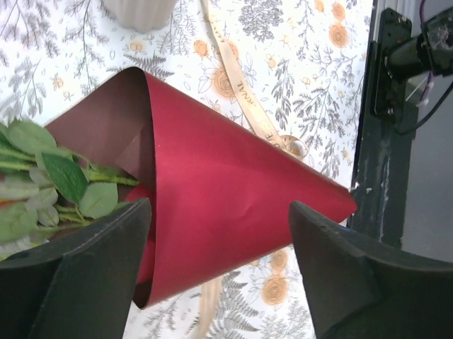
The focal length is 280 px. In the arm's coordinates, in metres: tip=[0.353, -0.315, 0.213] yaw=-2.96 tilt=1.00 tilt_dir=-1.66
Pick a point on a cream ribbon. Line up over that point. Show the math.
Cream ribbon: at (255, 114)
Where the gripper would land: (179, 200)
Gap right in the picture ≈ 0.130 m
Gap up in the picture ≈ 0.113 m
Picture right, in the arm's axes = (cos(yaw), sin(yaw)) = (cos(-2.96), sin(-2.96)) = (-0.984, -0.181)
Picture up, in the arm's axes = (-sin(yaw), cos(yaw)) = (0.181, -0.984)
Move = gap right * picture right + gap up * picture up = 0.130 * (-0.984, -0.181) + 0.113 * (0.181, -0.984) = (-0.107, -0.135) m
Target = tip + move = (0.353, -0.315) + (-0.107, -0.135) = (0.246, -0.450) m
Length of the move = sqrt((-0.107)^2 + (-0.135)^2) = 0.172 m
Lined up before moving (within 0.02 m)? 0.172 >= 0.02, so no
